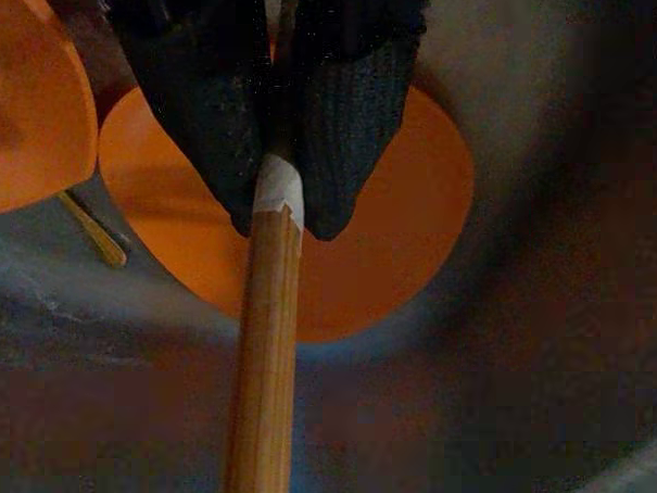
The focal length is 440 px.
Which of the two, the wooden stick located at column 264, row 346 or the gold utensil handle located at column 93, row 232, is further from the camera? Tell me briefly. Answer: The gold utensil handle is the farther one.
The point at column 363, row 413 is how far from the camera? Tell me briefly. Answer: I'd estimate 30.5 cm.
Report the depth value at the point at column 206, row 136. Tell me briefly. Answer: 6.5 cm.
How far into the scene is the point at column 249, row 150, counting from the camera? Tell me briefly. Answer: Around 6.9 cm.
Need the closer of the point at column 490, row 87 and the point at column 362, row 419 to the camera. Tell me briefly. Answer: Going with the point at column 490, row 87.
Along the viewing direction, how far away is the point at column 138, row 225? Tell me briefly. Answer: About 30.2 cm from the camera.
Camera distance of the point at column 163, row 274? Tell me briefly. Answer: Somewhere near 33.8 cm.
